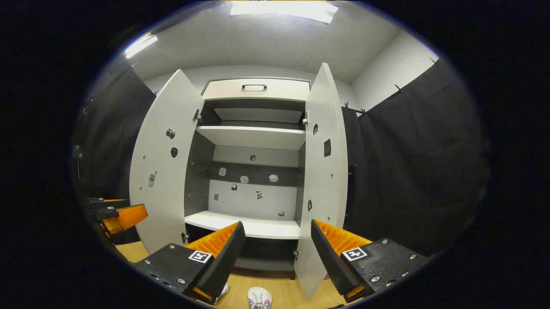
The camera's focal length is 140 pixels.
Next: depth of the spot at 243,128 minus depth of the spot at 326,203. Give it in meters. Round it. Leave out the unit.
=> 0.28
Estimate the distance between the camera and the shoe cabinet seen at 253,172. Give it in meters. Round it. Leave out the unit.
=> 0.77
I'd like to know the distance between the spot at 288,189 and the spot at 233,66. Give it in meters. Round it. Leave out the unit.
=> 2.47
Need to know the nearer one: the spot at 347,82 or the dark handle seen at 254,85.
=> dark handle seen at 254,85
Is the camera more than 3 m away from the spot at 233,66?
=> No.
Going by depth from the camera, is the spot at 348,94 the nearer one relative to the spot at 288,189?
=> No.
